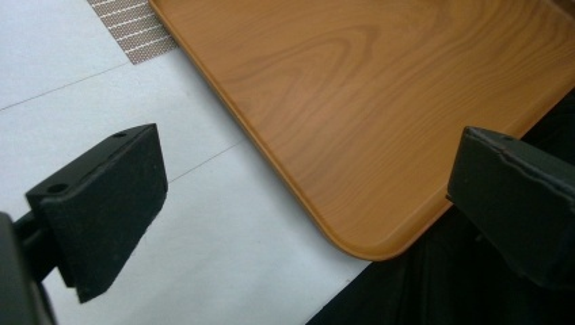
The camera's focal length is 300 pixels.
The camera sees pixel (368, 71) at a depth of 23.0 centimetres.
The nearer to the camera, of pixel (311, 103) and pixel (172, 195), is pixel (172, 195).
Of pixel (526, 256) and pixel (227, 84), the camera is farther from pixel (227, 84).
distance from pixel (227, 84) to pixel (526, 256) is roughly 18.2 centimetres
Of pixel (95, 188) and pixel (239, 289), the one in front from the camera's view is pixel (95, 188).
